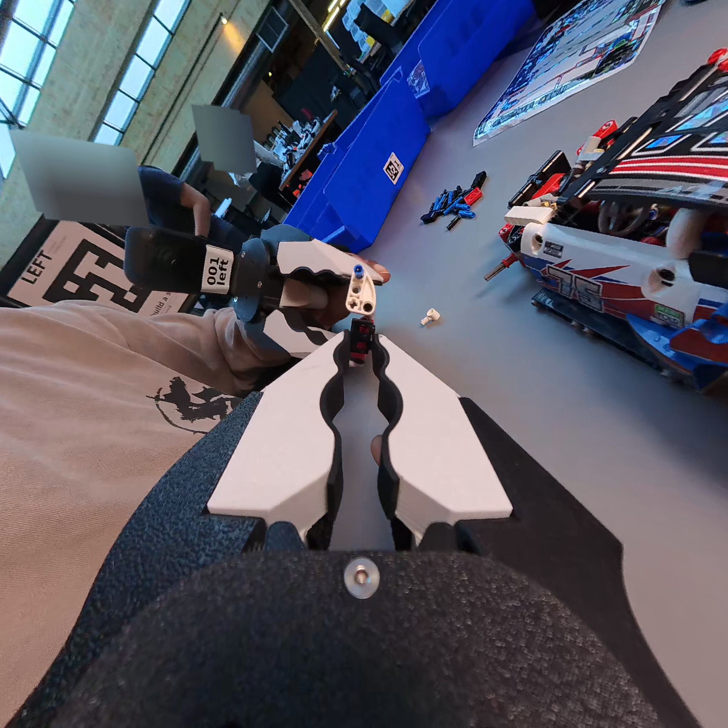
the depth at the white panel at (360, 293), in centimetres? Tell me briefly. The white panel at (360, 293) sits 15.7cm from the camera.
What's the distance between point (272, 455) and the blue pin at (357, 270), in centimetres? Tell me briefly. Point (272, 455) and the blue pin at (357, 270) are 11.1cm apart.
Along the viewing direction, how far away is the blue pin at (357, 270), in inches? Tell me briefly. Looking through the camera, the blue pin at (357, 270) is about 6.2in away.
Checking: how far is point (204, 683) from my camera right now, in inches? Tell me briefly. From where the picture was taken, point (204, 683) is about 1.6in away.
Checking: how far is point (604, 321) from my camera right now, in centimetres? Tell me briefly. The distance from the camera to point (604, 321) is 15.1cm.
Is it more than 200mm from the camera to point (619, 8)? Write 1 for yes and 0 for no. 1
